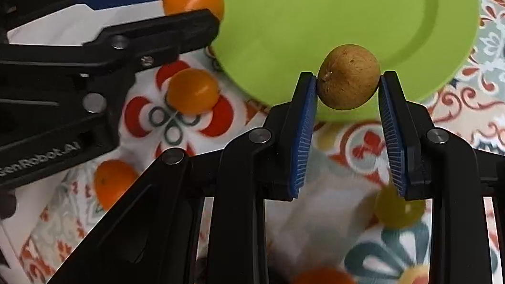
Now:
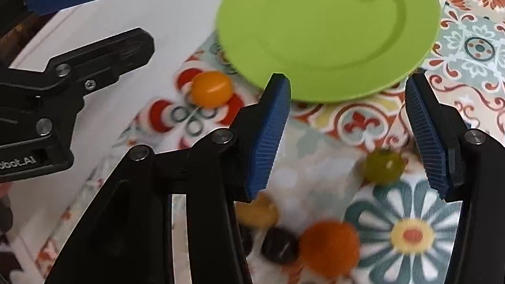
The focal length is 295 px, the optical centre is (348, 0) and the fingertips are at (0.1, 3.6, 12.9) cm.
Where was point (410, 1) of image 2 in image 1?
out of view
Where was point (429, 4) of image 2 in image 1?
out of view
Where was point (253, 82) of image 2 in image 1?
[239, 85]
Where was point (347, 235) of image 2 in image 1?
[347, 282]
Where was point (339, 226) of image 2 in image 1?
[337, 272]
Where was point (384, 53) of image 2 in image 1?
[411, 56]
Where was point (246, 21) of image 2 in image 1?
[244, 3]
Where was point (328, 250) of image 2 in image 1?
out of view
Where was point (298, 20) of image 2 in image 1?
[305, 5]
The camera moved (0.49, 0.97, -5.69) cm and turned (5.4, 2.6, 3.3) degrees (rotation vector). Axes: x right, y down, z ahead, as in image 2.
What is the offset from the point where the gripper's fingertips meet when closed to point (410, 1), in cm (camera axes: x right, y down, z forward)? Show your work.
Same point in image 1: out of view, so can't triangulate
Depth by eye ~ 29.5 cm
Right of the camera = (x - centre x) * depth / focal length = (410 - 348) * 29.5 / 295 = 6.2 cm
Down from the camera = (y - centre y) * depth / focal length = (1 - 0) * 29.5 / 295 = 0.1 cm
Offset = (right, down, depth) - fingertips = (6.2, 0.1, 29.5) - (0.1, 3.6, 12.9) = (6.1, -3.5, 16.6) cm
If I closed now, would that point be between the fingertips? no
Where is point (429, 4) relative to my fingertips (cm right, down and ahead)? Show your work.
Same point in image 1: out of view, so can't triangulate
Depth by eye ~ 28.5 cm
Right of the camera ~ 8.1 cm
Down from the camera ~ 0.3 cm
Offset = (right, down, depth) - fingertips = (8.1, 0.3, 28.5) - (0.1, 3.6, 12.9) = (8.0, -3.3, 15.6) cm
If I closed now, would that point be between the fingertips? no
